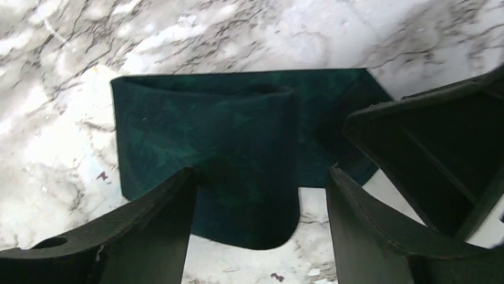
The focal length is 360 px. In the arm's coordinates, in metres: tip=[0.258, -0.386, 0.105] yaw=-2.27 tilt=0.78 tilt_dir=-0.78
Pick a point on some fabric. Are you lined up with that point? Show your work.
Fabric: pixel (259, 135)
Spot straight below the gripper: (260, 174)
Error right in the image ≈ -0.001 m
Error up in the image ≈ 0.016 m
Image right, in the arm's axes = (cos(yaw), sin(yaw)) = (cos(-2.27), sin(-2.27)) = (-0.644, -0.765)
Image up, in the arm's axes = (-sin(yaw), cos(yaw)) = (0.765, -0.644)
Move = error right × image right + error up × image up = -0.001 × (-0.644, -0.765) + 0.016 × (0.765, -0.644) = (0.013, -0.010) m
Goal = tip + move = (0.258, -0.386) + (0.013, -0.010) = (0.271, -0.396) m
Distance to move = √(0.013² + (-0.010)²) = 0.016 m
Lined up (within 0.02 m)? 0.016 < 0.02, so yes
